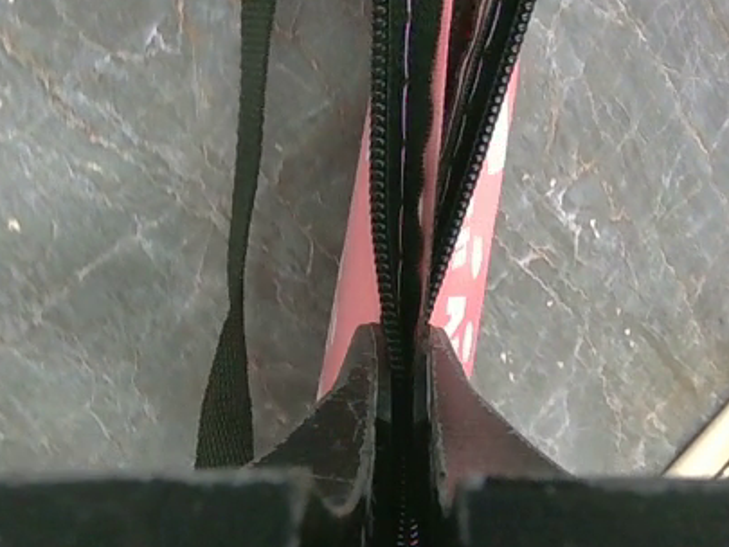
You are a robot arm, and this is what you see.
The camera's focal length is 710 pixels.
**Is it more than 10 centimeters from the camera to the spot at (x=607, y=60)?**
yes

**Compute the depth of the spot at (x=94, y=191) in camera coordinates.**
21.5 centimeters

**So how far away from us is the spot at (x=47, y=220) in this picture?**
21.0 centimeters

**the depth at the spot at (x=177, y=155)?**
22.4 centimeters

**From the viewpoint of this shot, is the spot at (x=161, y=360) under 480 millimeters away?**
yes

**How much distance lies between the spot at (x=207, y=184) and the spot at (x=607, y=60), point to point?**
18.8 centimeters

